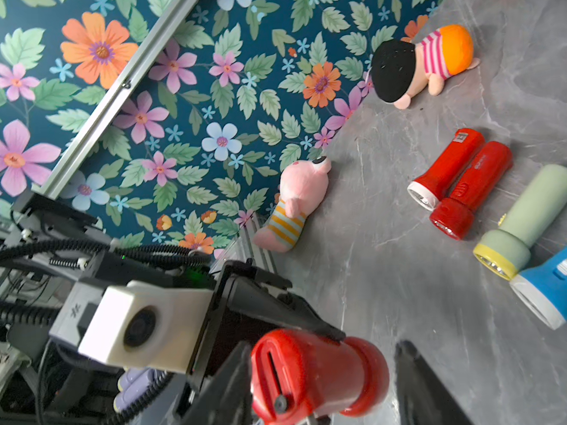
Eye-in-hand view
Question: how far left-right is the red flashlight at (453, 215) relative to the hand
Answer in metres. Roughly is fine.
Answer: right by 0.16

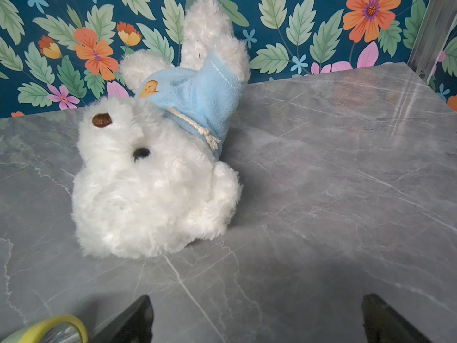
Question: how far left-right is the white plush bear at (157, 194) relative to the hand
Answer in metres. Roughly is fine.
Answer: left by 0.07

